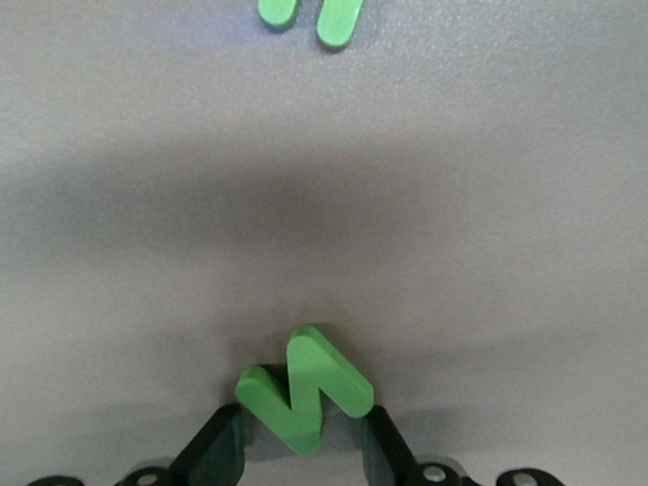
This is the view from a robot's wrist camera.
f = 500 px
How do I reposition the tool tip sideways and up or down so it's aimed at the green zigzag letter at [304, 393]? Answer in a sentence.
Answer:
Centering the claw on the green zigzag letter at [304, 393] means moving it 0.002 metres right and 0.020 metres up.
